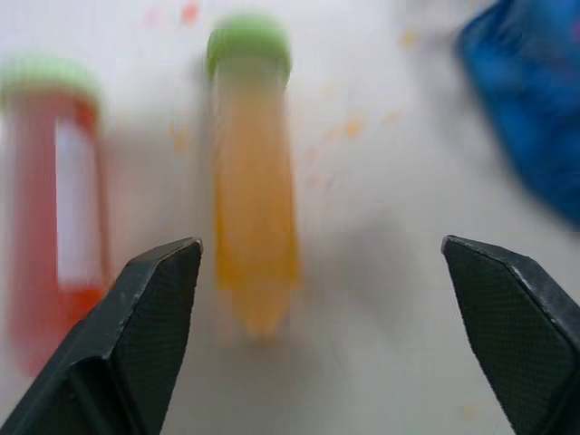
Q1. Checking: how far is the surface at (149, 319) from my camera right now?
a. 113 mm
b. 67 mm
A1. b.

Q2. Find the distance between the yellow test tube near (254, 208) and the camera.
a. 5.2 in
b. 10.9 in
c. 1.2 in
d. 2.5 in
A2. a.

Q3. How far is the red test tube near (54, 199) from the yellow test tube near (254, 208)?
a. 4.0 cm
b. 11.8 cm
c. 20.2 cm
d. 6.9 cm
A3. d.

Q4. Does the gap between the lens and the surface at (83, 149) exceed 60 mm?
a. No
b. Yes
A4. b.

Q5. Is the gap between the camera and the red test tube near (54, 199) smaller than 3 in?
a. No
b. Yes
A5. a.

